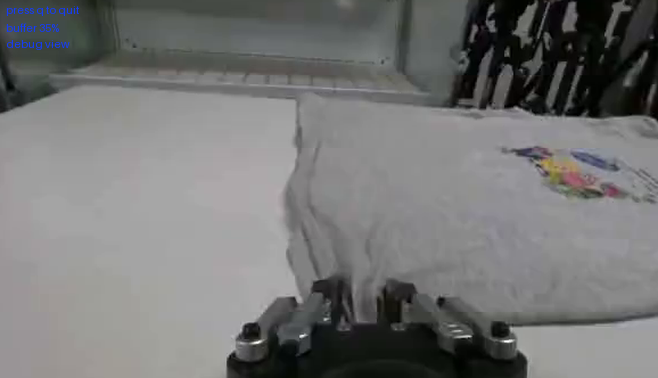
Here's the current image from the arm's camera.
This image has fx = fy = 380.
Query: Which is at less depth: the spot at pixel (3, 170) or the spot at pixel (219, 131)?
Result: The spot at pixel (3, 170).
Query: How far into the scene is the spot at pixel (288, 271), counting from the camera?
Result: 0.245 m.
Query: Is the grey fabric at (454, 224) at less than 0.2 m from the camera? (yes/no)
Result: No.
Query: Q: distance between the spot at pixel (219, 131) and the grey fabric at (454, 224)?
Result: 0.303 m.
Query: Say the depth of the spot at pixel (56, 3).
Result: 0.935 m.
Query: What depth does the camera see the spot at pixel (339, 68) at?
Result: 1.188 m.
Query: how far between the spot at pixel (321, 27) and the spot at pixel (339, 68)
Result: 0.167 m.
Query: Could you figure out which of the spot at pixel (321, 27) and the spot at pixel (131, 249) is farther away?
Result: The spot at pixel (321, 27).
